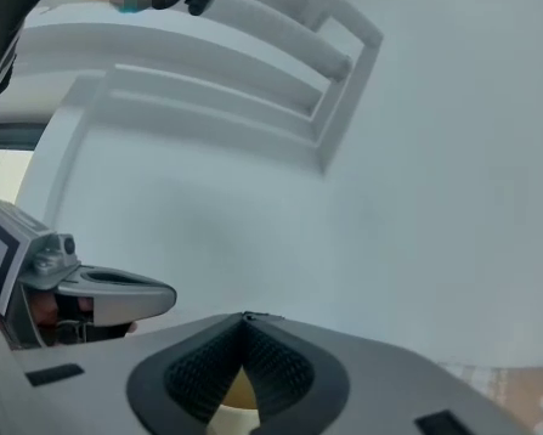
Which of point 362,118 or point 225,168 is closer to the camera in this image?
point 225,168

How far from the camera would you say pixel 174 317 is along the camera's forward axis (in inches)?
15.66

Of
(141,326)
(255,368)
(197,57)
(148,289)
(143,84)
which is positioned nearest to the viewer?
(255,368)

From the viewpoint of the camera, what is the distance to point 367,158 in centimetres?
65.7

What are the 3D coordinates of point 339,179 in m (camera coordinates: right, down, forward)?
(0.292, -0.162, 0.770)

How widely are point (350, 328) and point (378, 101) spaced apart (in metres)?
0.860

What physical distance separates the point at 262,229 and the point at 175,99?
1.999 ft

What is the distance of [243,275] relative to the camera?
535mm

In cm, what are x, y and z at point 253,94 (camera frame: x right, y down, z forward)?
(-7.4, -60.9, 80.8)

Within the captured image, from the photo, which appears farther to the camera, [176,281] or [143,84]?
[143,84]

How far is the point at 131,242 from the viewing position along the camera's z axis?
0.394m

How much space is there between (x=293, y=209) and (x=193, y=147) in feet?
1.403

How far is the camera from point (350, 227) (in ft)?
2.287

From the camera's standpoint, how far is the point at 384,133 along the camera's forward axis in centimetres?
59.5

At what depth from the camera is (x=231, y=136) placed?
0.661m

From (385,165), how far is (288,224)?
0.401 metres

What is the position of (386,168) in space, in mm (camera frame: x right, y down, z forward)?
(400, -167, 586)

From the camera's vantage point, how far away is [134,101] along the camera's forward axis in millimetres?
493

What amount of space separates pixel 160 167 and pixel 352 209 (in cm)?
69.5

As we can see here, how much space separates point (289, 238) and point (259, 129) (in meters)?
0.477

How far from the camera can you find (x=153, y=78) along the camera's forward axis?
0.558 m

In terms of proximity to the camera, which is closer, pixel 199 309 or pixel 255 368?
pixel 255 368

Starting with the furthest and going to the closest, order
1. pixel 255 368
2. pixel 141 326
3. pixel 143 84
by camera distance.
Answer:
pixel 143 84 → pixel 141 326 → pixel 255 368
